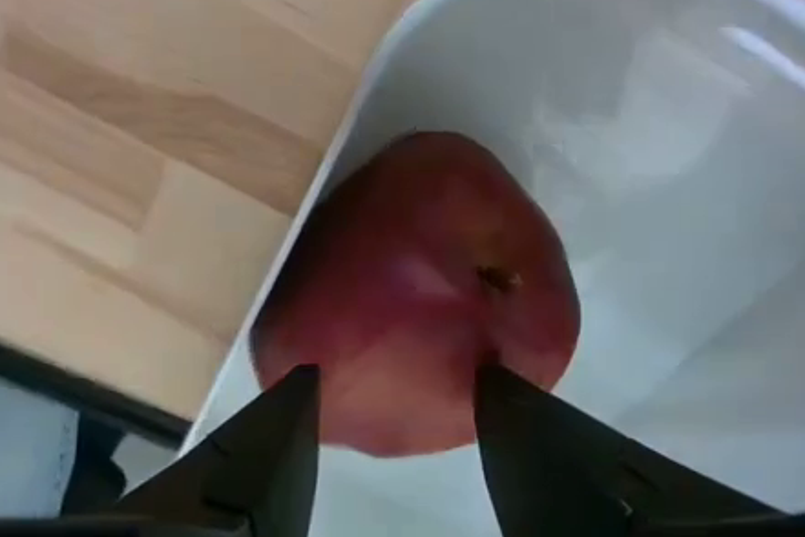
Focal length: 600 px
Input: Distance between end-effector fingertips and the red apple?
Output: 20 millimeters
